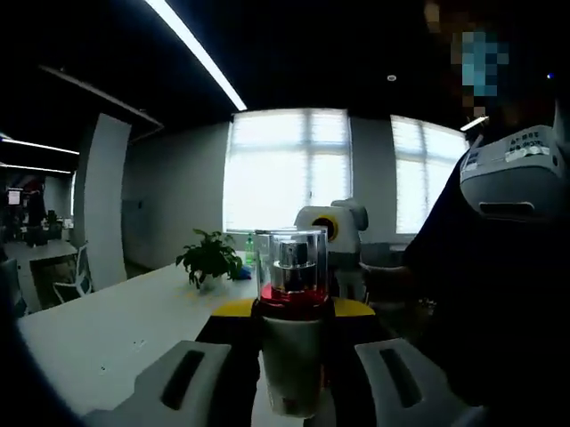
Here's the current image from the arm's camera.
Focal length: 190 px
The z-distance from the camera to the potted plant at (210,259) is 38.0 inches.
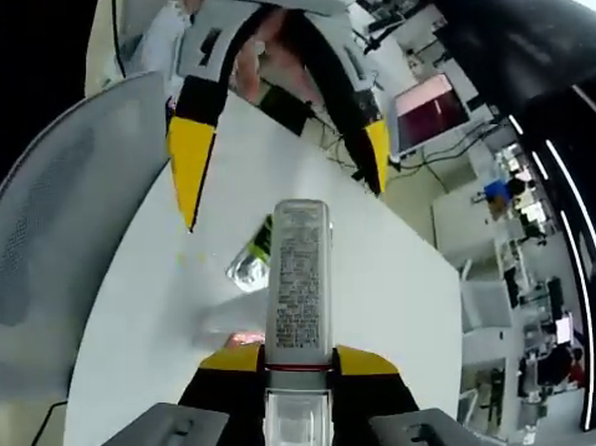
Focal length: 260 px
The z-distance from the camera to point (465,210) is 100.5 inches.
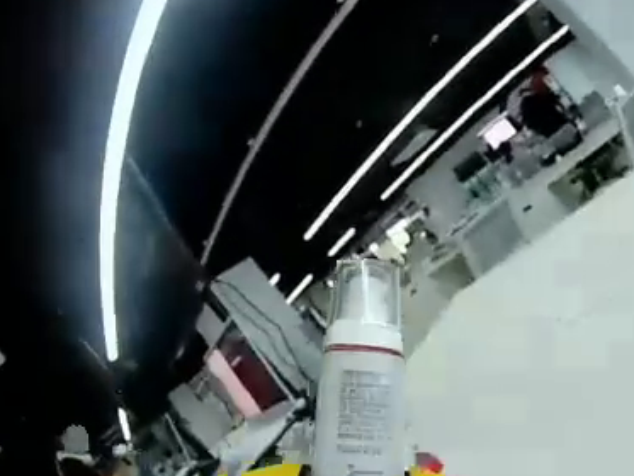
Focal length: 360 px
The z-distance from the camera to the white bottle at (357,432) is 3.7 inches.
